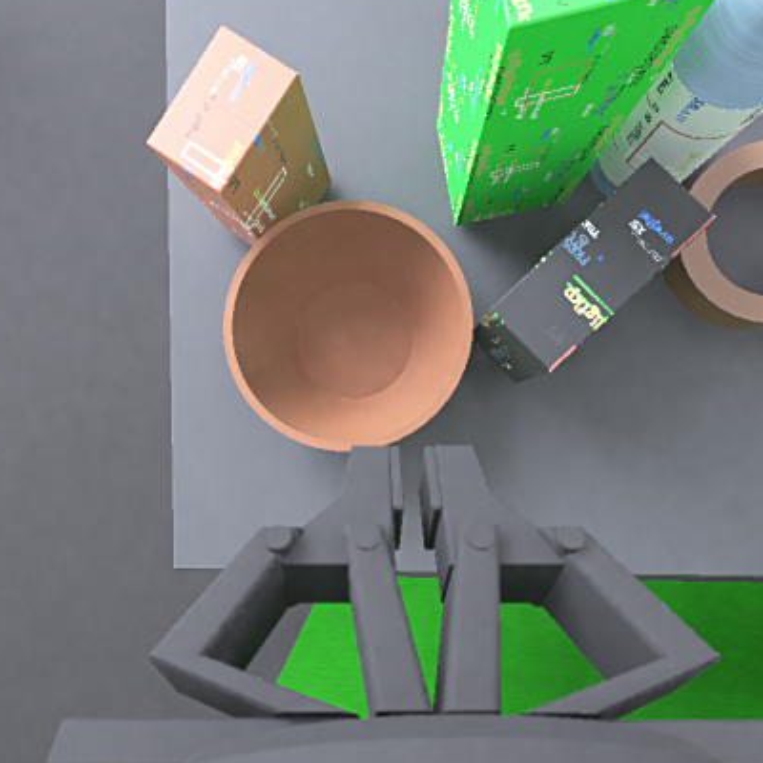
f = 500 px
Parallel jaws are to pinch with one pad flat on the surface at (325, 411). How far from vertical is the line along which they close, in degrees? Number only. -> 55
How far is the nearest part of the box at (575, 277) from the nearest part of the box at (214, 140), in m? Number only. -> 0.13
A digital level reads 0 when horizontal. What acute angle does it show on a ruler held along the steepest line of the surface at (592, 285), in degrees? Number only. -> 0
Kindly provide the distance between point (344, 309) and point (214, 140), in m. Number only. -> 0.13
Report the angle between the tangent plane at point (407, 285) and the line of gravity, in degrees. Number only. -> 37
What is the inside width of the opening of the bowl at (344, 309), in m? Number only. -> 0.13
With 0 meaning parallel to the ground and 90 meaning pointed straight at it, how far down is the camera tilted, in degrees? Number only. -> 85
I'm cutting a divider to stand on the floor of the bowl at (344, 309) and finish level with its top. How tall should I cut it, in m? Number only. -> 0.05
